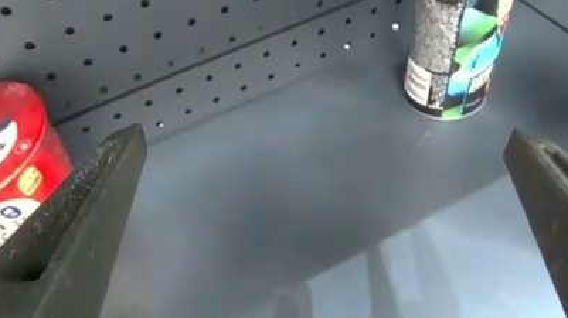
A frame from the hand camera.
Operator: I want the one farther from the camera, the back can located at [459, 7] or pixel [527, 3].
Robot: pixel [527, 3]
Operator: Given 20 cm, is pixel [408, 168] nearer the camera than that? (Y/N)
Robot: N
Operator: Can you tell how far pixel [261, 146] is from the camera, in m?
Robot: 0.349
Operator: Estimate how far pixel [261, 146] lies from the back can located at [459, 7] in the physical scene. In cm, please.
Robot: 16.4
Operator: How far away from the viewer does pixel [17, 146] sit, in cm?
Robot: 23.2
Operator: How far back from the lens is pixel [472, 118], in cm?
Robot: 34.9
